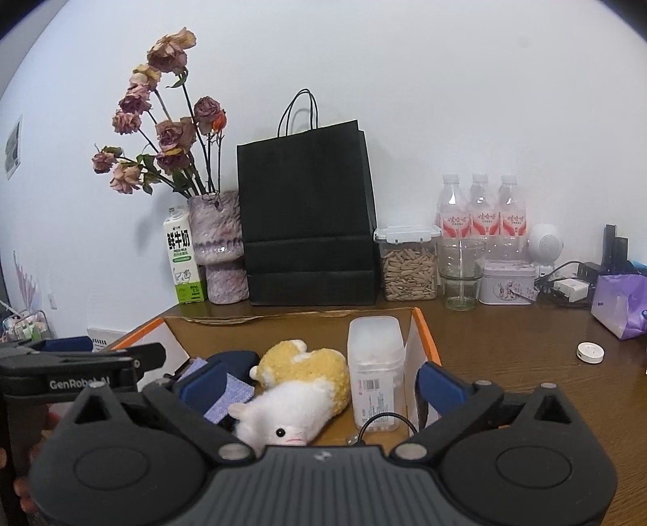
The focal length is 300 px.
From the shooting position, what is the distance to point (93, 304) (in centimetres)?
99.8

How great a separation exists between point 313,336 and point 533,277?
40.4 centimetres

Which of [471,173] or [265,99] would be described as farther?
[265,99]

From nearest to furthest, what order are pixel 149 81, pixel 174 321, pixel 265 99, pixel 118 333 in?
1. pixel 174 321
2. pixel 149 81
3. pixel 265 99
4. pixel 118 333

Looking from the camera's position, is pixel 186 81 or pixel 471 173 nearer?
pixel 471 173

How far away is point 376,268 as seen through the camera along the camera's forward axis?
0.544 meters

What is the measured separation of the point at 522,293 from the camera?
1.464ft

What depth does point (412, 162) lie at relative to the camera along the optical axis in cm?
56.0

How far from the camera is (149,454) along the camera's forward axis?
0.157 ft

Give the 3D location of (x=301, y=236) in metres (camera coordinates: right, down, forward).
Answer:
(-0.043, -0.104, 0.554)

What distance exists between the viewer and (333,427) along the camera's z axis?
0.248 metres

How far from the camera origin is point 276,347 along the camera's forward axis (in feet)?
1.004

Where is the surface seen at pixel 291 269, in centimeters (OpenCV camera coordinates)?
(-6.3, -4.3, 57.6)

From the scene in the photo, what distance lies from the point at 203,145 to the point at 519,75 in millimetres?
690

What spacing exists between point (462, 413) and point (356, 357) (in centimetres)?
15.4

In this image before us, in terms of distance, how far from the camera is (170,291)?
836 mm

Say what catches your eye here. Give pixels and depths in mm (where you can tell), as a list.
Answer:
- round white speaker (545, 242): 472 mm
- little round white lid (590, 352)
- glass cup (460, 273)
- purple packet (620, 303)
- small tin (507, 283): 455 mm
- open cardboard box (424, 331): 258 mm

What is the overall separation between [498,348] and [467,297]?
0.501ft
